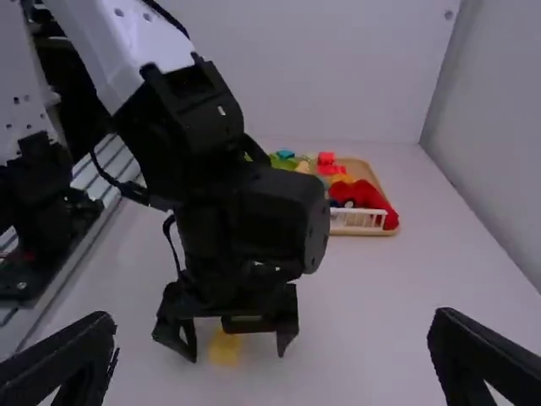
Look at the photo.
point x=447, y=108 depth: 0.789 m.
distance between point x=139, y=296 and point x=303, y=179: 0.326 m.
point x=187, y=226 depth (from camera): 0.255 m.
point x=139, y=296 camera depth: 0.447 m.
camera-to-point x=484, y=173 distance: 0.648 m.
